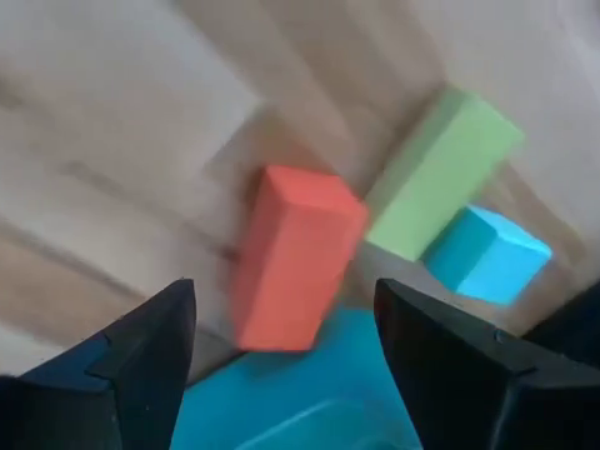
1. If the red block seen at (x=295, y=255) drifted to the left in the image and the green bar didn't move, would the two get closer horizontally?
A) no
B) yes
A
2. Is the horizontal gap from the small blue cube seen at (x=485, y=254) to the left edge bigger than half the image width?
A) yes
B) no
A
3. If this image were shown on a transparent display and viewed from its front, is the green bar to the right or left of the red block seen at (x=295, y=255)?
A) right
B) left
A
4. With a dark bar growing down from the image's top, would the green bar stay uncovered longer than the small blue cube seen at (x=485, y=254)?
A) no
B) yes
A
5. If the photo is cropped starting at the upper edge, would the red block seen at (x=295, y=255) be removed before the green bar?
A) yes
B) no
B
